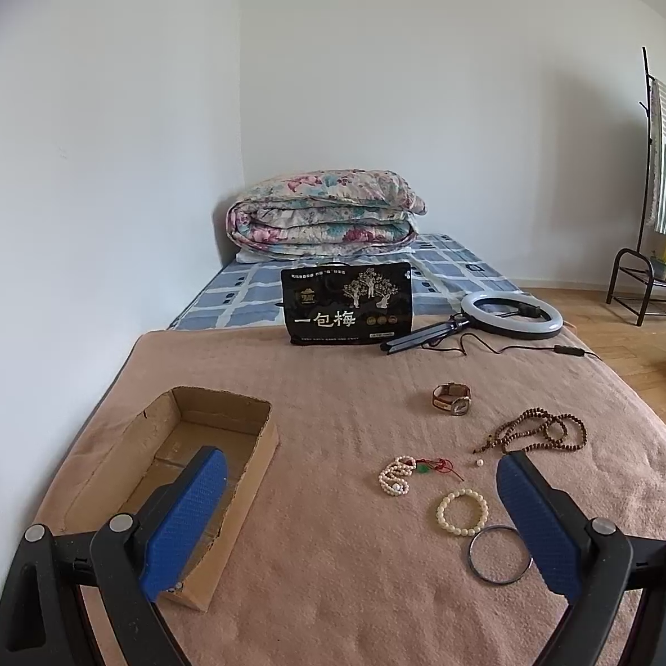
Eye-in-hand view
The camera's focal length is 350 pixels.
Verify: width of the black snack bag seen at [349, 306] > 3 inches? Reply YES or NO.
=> YES
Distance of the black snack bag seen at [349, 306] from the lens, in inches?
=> ~24.8 inches
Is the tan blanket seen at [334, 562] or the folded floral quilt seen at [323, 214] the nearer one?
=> The tan blanket
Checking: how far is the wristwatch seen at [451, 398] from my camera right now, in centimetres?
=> ~51.6 centimetres
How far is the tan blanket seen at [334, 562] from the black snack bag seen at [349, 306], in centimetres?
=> ~44.5 centimetres
